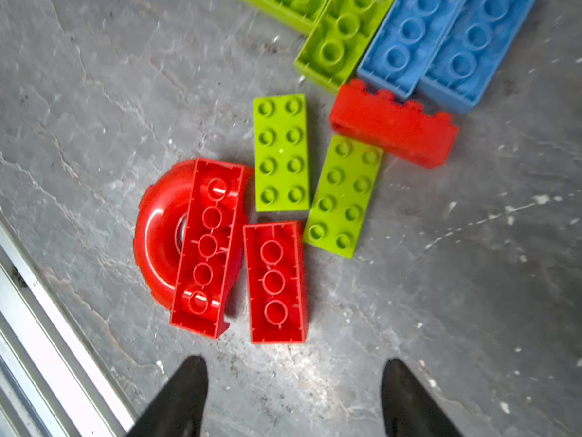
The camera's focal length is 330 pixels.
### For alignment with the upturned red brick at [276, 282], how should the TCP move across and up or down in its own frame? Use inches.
Left 0.3 in / down 1.8 in

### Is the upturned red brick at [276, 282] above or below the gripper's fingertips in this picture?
Above

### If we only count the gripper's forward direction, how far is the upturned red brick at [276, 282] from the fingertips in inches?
About 3.4 in

